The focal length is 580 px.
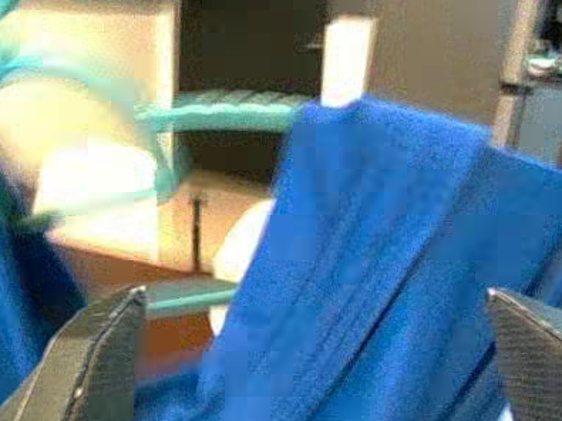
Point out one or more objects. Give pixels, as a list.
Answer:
- blue garment [356, 324]
- hanger [172, 115]

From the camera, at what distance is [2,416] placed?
0.073 meters

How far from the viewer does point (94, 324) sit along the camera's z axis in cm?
9.0

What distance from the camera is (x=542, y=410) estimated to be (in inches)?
3.53

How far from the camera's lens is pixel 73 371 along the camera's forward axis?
0.078 metres
